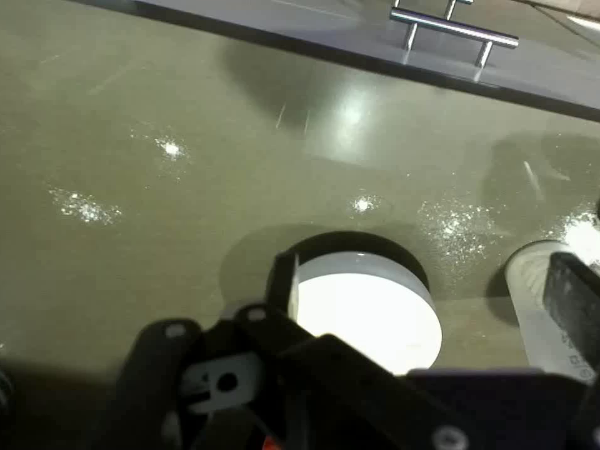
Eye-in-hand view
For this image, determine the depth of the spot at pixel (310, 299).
about 15.4 inches
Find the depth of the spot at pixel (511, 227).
about 16.0 inches
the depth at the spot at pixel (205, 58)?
about 13.9 inches
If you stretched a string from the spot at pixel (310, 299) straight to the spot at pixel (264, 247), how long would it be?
about 3.4 inches
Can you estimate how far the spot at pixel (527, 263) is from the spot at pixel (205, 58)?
about 12.7 inches
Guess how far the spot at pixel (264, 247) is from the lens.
about 17.9 inches
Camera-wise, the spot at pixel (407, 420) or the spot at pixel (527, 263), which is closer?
the spot at pixel (407, 420)
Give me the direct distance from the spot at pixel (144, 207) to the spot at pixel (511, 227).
about 13.4 inches
